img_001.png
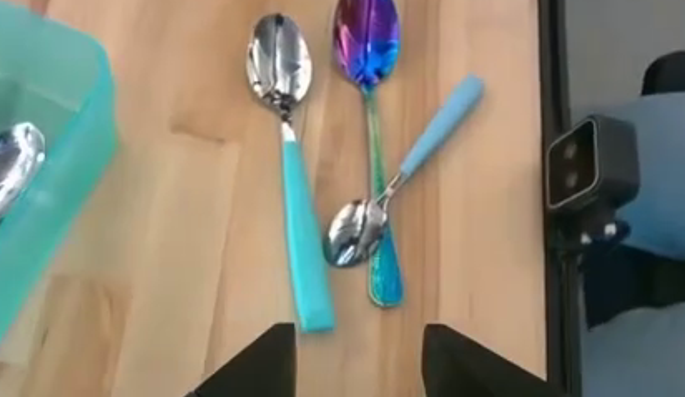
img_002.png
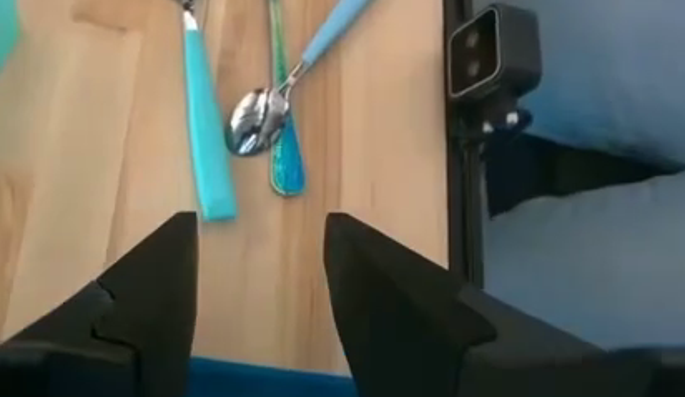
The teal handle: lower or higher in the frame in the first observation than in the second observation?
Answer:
Lower.
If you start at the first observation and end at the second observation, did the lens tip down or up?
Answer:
Down.
